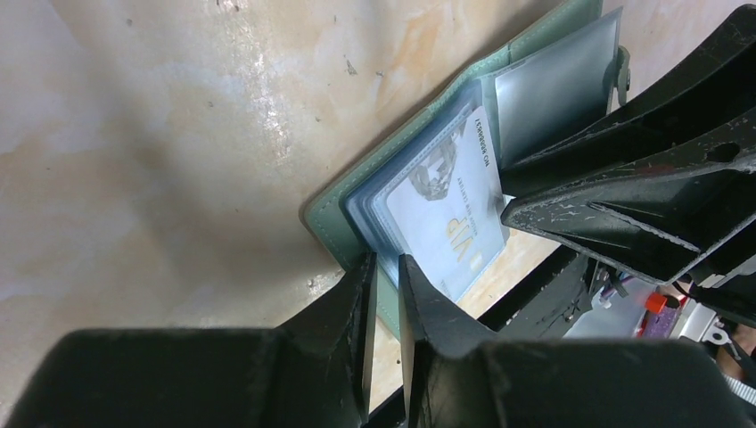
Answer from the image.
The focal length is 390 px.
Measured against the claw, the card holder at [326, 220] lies left.
